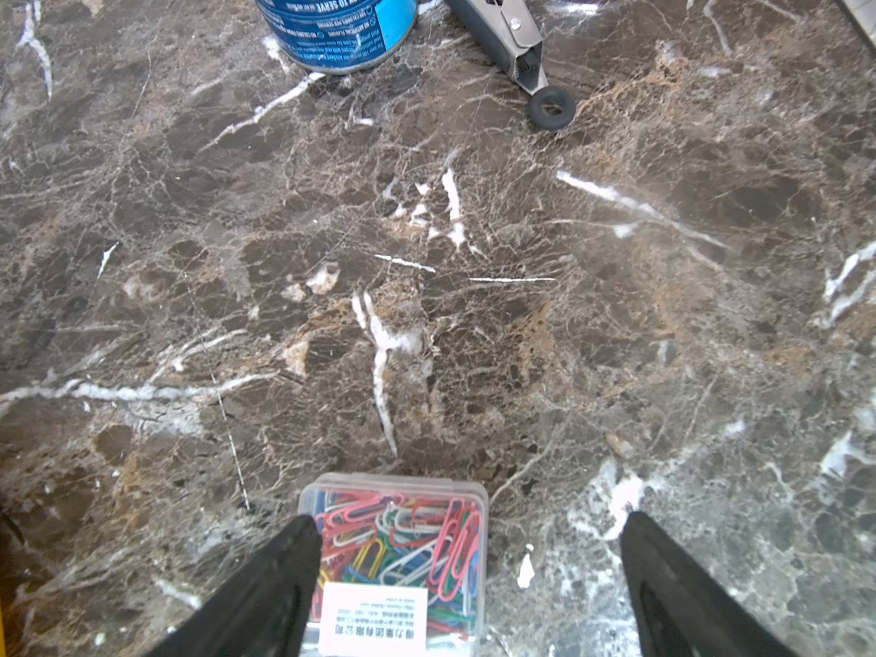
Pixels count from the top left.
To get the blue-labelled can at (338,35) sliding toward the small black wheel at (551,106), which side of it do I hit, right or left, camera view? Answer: Left.
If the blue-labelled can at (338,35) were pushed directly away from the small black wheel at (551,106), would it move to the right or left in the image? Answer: Left.
